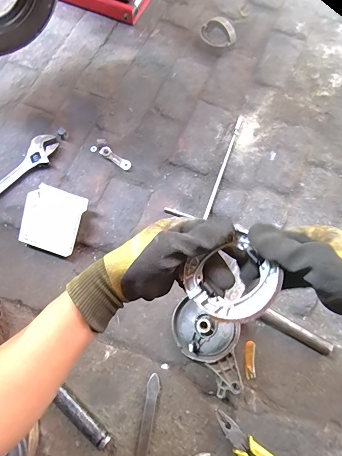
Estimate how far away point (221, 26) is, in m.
0.868
